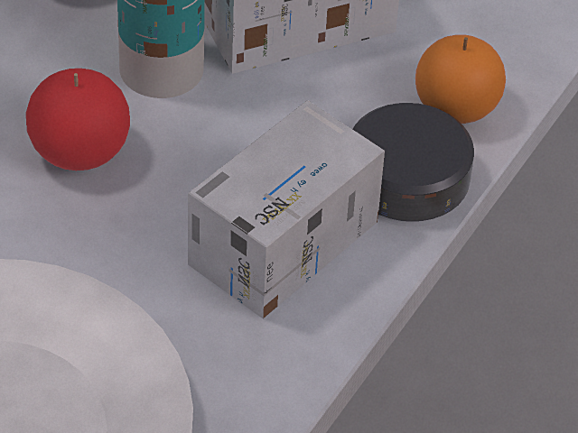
which one closer to camera, the spot at pixel (331, 12) or the spot at pixel (116, 425)?
The spot at pixel (116, 425) is closest.
From the camera, how far is the box @ (284, 207), in cm?
Depth: 138 cm.
Tell me if the can @ (419, 160) is nearer to the camera than 80 cm. Write 1 for yes and 0 for no.
0
Give the depth of the spot at pixel (214, 51) relative to the camera. I need it in cm.
Approximately 157 cm.
what depth is the spot at pixel (415, 199) at
I need it in cm.
145 cm from the camera.
distance camera the spot at pixel (342, 30)
I need it in cm.
The depth is 157 cm.
dist the can @ (419, 160) to the box @ (284, 207), in cm?
About 13 cm, straight-line.
